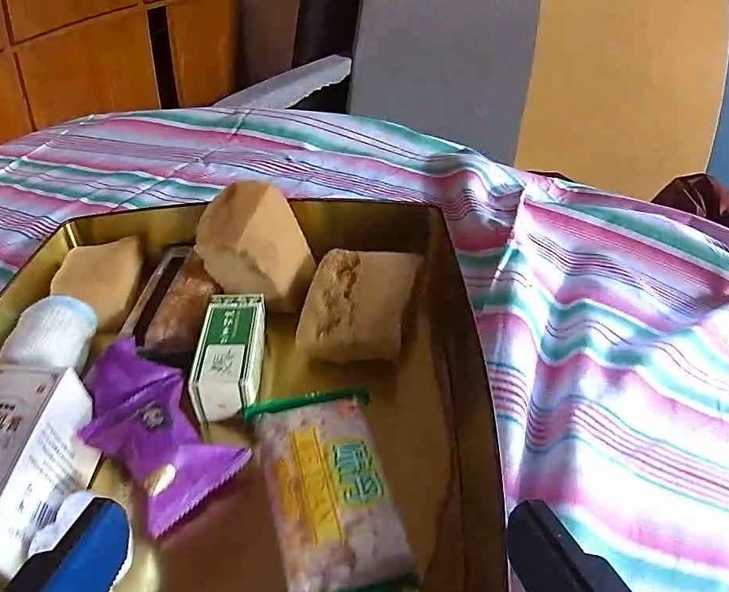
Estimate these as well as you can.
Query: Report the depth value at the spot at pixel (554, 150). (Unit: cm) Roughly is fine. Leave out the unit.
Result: 88
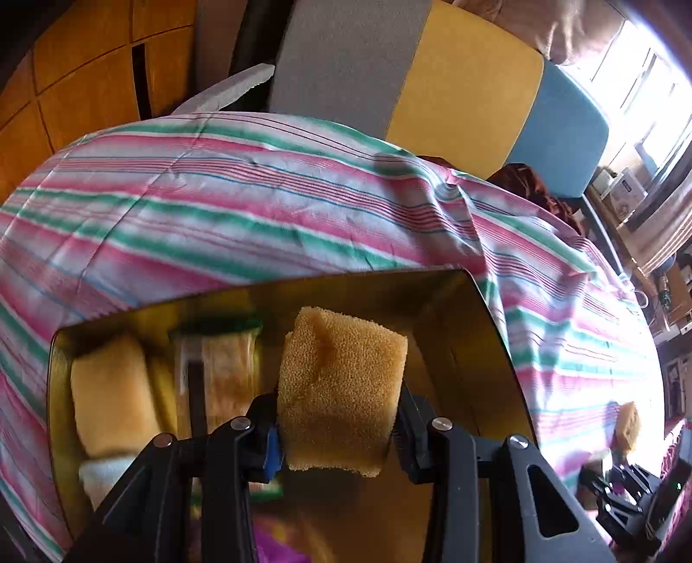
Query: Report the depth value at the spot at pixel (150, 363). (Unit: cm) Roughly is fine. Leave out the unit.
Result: 14
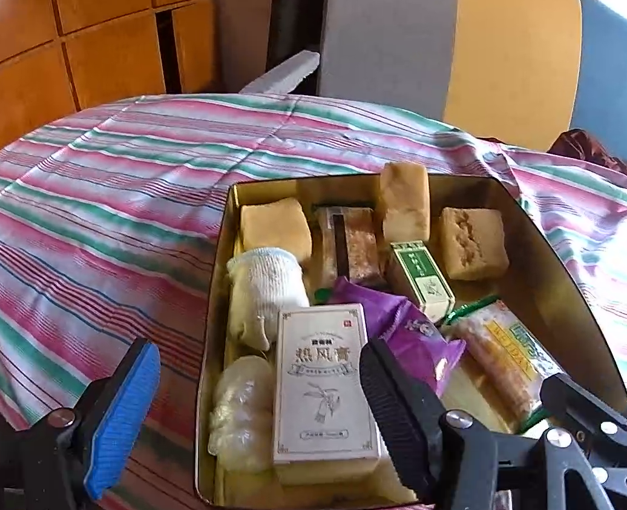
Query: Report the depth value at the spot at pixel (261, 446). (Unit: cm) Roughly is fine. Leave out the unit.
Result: 17
